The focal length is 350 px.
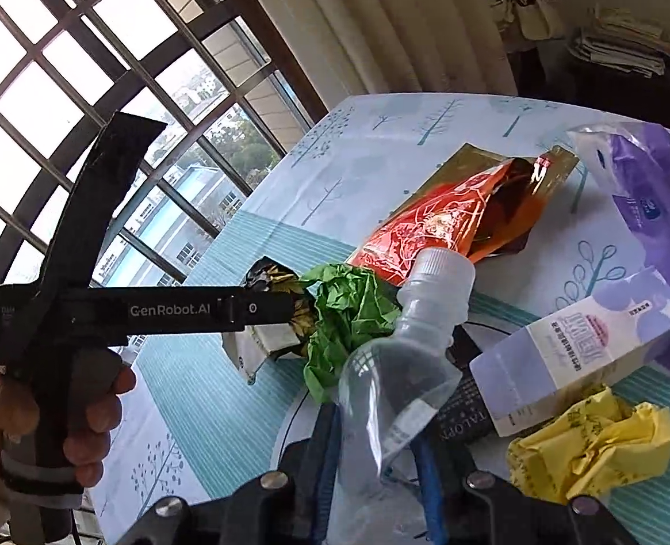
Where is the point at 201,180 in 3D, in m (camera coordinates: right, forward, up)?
(-0.277, 0.673, 0.194)

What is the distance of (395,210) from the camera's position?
28.7cm

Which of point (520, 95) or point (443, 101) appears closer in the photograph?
point (443, 101)

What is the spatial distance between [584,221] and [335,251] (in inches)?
7.70

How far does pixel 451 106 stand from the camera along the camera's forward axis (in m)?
0.347

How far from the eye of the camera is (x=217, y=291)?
0.515 feet

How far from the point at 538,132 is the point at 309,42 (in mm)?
423

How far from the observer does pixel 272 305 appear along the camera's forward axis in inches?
7.75

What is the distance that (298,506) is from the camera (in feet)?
0.227

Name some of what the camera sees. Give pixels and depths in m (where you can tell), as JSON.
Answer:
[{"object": "clear plastic bottle", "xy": [403, 364]}, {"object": "crumpled yellow wrapper", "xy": [592, 448], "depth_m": 0.094}, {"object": "pale purple carton", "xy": [581, 350], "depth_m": 0.121}, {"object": "black box", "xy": [462, 408], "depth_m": 0.161}]

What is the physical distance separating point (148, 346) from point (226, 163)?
443 mm

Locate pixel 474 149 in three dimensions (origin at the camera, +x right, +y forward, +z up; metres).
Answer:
(0.120, 0.284, 0.114)

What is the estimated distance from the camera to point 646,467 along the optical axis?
8.5 centimetres

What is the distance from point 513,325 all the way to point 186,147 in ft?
2.133

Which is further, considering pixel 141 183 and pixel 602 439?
pixel 141 183

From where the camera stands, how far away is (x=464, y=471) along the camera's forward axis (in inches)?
2.99

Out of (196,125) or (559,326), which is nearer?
(559,326)

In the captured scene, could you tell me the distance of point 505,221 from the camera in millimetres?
200
